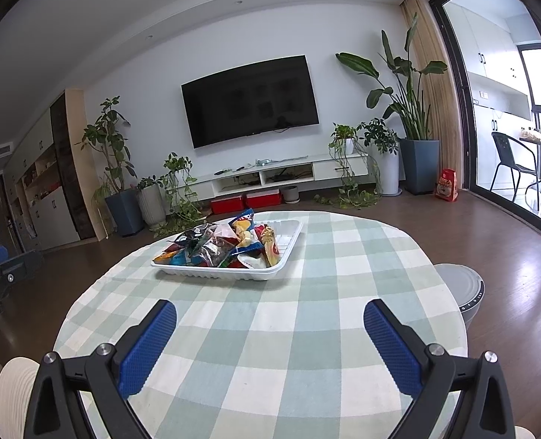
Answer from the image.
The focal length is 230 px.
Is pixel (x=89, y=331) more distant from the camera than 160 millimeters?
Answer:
Yes.
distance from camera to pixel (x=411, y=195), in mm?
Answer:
2152 millimeters.
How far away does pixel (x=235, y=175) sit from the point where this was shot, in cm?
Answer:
223 centimeters.
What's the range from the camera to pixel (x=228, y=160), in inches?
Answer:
98 inches.
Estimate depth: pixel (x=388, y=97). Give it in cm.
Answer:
212 centimeters.
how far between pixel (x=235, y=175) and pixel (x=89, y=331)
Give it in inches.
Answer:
81 inches.
